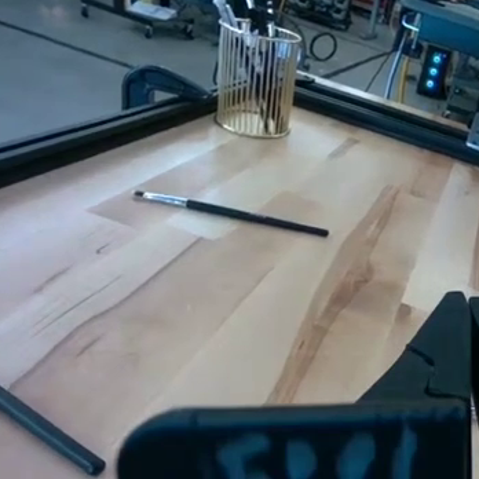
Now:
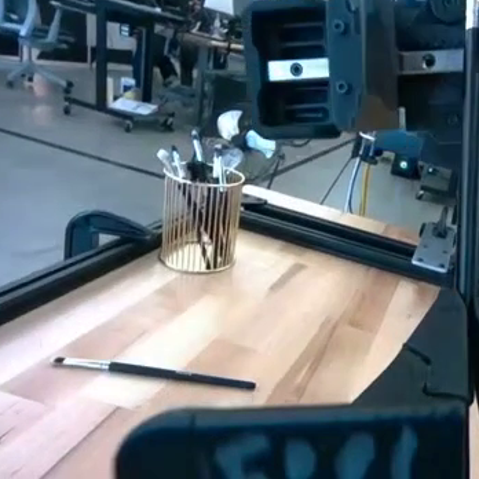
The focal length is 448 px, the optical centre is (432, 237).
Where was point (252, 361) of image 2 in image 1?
[321, 212]
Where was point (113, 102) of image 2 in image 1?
[131, 5]
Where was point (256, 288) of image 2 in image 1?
[315, 155]
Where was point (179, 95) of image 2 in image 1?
[197, 0]
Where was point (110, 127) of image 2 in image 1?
[130, 32]
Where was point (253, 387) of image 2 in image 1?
[326, 234]
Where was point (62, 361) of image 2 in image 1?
[142, 195]
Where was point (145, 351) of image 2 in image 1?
[217, 195]
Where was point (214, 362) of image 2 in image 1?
[285, 210]
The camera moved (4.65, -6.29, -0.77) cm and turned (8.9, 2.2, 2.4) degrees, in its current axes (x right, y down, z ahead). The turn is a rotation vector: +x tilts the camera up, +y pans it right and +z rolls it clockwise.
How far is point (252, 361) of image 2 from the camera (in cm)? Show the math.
Match in image 1: (321, 212)
Lens distortion: small
Without the rotation = (321, 212) rotated by (-8.9, -2.2, -2.4) degrees = (303, 287)
Parallax in y = 287 - 361 = -74 px
Pixels from centre = 287 - 237 = 50 px
Depth = (focal length * move down - pixels from centre * move ahead) / parallax = (448 * (-6.29) - 50 * (-0.77)) / (-74) = (-2817.92 - (-38.5)) / (-74) = -2779.42 / (-74) = 37.6 cm
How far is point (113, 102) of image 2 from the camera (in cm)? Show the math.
Match in image 1: (131, 5)
Lens distortion: small
Without the rotation = (131, 5) rotated by (-8.9, -2.2, -2.4) degrees = (118, 95)
Parallax in y = 95 - 102 = -7 px, too small to triangulate
Depth ≈ 353.6 cm
